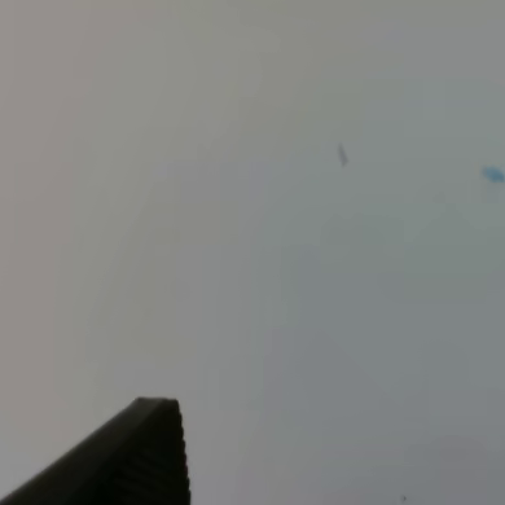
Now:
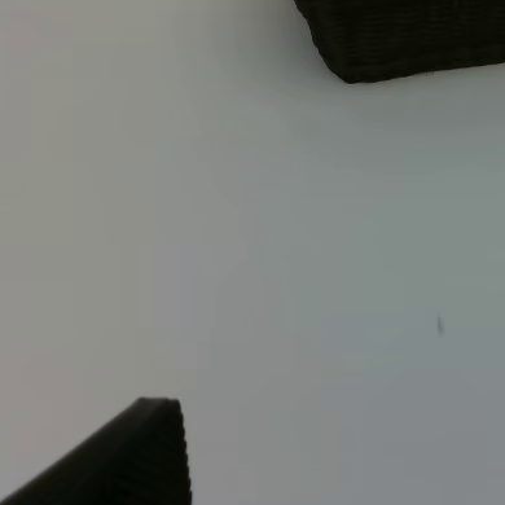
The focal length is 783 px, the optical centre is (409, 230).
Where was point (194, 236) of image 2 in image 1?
[44, 83]
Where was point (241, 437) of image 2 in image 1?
[142, 315]
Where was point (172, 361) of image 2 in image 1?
[46, 239]
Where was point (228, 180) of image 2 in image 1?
[74, 7]
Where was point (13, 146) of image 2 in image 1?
out of view
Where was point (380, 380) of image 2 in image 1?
[290, 235]
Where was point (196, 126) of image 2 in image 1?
out of view
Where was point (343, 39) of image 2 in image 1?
out of view
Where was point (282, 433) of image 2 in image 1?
[189, 306]
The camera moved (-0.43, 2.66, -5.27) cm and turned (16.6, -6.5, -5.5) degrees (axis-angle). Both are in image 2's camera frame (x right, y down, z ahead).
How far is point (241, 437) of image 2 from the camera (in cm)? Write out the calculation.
Match in image 1: (142, 315)
Lens distortion: small
Without the rotation = (142, 315) rotated by (-16.6, 6.5, 5.5) degrees = (205, 528)
Shift in y = 528 - 437 = 91 px
Pixels from centre = 528 - 230 = 298 px
Depth = (focal length * move down - pixels from centre * move ahead) / shift = (783 * 2.66 - 298 * (-5.27)) / 91 = (2082.78 - (-1570.46)) / 91 = 3653.24 / 91 = 40.1 cm
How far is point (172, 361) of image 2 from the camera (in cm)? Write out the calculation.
Match in image 1: (46, 239)
Lens distortion: small
Without the rotation = (46, 239) rotated by (-16.6, 6.5, 5.5) degrees = (127, 436)
Shift in y = 436 - 361 = 75 px
Pixels from centre = 436 - 230 = 206 px
Depth = (focal length * move down - pixels from centre * move ahead) / shift = (783 * 2.66 - 206 * (-5.27)) / 75 = (2082.78 - (-1085.62)) / 75 = 3168.4 / 75 = 42.2 cm
